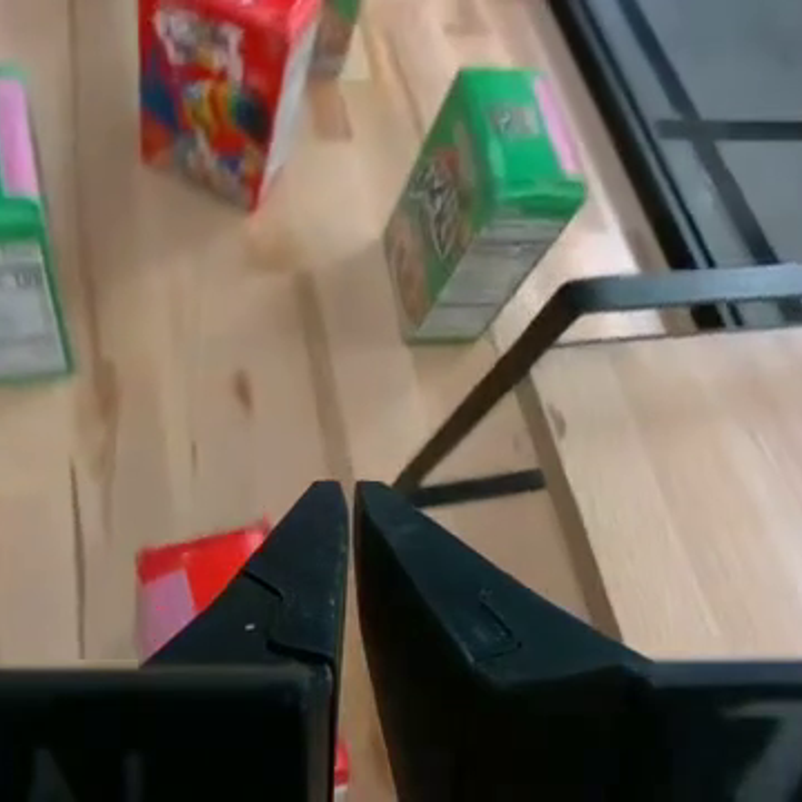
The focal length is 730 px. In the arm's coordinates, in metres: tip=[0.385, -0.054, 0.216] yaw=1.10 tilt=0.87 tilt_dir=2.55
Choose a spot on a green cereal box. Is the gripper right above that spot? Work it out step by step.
Green cereal box: pixel (493, 192)
Spot straight below the gripper: (242, 698)
Error right in the picture ≈ 0.084 m
Error up in the picture ≈ 0.176 m
Picture right, in the arm's axes = (cos(yaw), sin(yaw)) = (cos(1.10), sin(1.10)) = (0.454, 0.891)
Picture up, in the arm's axes = (-sin(yaw), cos(yaw)) = (-0.891, 0.454)
Move = error right × picture right + error up × picture up = 0.084 × (0.454, 0.891) + 0.176 × (-0.891, 0.454) = (-0.119, 0.155) m
New position = tip + move = (0.385, -0.054) + (-0.119, 0.155) = (0.266, 0.101) m
Length of the move = √((-0.119)² + 0.155²) = 0.195 m
Lined up (within 0.02 m)? 0.195 ≥ 0.02, so no
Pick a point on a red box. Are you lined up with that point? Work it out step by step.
Red box: pixel (226, 47)
Spot straight below the gripper: (242, 698)
Error right in the picture ≈ -0.026 m
Error up in the picture ≈ 0.256 m
Picture right, in the arm's axes = (cos(yaw), sin(yaw)) = (cos(1.10), sin(1.10)) = (0.454, 0.891)
Picture up, in the arm's axes = (-sin(yaw), cos(yaw)) = (-0.891, 0.454)
Move = error right × picture right + error up × picture up = -0.026 × (0.454, 0.891) + 0.256 × (-0.891, 0.454) = (-0.240, 0.093) m
New position = tip + move = (0.385, -0.054) + (-0.240, 0.093) = (0.145, 0.039) m
Length of the move = √((-0.240)² + 0.093²) = 0.257 m
Lined up (within 0.02 m)? 0.257 ≥ 0.02, so no
